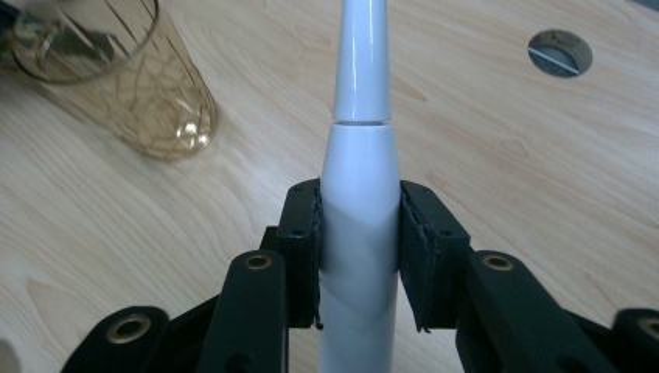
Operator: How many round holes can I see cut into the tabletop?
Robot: There is one round hole in the tabletop.
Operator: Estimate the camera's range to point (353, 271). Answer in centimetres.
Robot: 9.1 cm
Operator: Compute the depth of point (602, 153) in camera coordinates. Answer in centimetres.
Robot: 24.2 cm
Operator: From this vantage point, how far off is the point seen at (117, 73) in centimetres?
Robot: 16.8 cm
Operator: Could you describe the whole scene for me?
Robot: A black gripper is squeezing a smooth, white, tapered object between its two jaws, above a light wood-grain table. An amber-tinted clear glass stands at the upper left, with something dark beside it. A round hole is cut into the table at the upper right.
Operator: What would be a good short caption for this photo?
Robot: Black gripper holding a white tapered handle
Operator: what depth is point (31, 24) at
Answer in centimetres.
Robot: 19.1 cm
